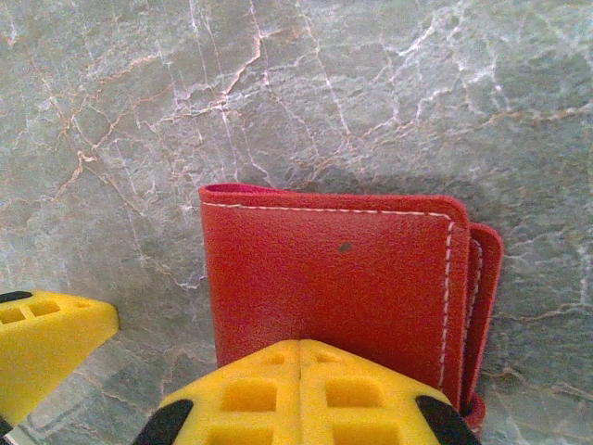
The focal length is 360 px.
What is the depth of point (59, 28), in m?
0.14
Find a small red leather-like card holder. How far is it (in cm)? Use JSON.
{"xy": [375, 277], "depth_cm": 8.1}
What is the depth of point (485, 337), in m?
0.08
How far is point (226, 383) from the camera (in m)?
0.07
